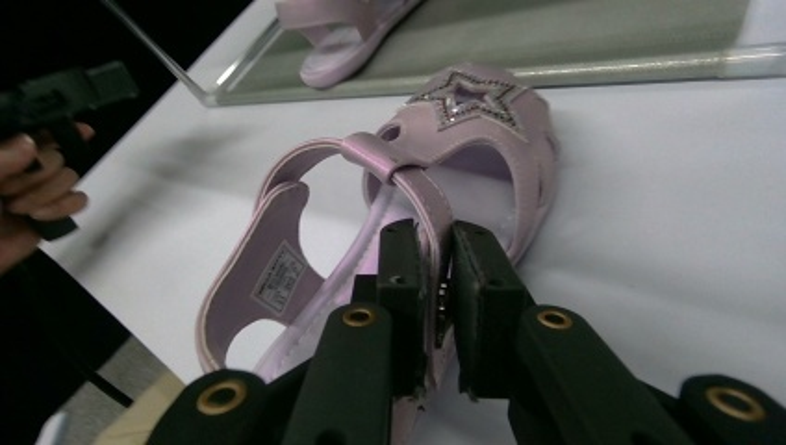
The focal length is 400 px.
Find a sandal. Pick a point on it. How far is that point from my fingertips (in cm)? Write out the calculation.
Where the fingertips would meet: at (423, 253), depth ≈ 11.2 cm
Sandal: at (466, 143), depth ≈ 13.1 cm
Ahead = object depth - fingertip depth = 13.1 - 11.2 = 1.9 cm
Right of the fingertips ≈ 1.5 cm
Down from the fingertips ≈ -3.4 cm
Straight-line distance = √(ahead² + right² + down²) = √(1.9² + 1.5² + (-3.4)²) = 4.2 cm
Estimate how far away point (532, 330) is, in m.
0.066
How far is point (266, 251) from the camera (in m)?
0.146
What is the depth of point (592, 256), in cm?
14.6
